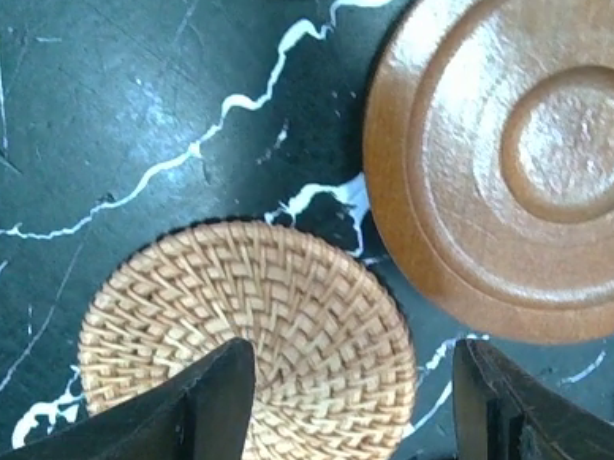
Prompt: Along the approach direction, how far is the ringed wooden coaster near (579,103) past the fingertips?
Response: 5.0 centimetres

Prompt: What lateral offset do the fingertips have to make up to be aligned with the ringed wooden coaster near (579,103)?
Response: 5.8 centimetres right

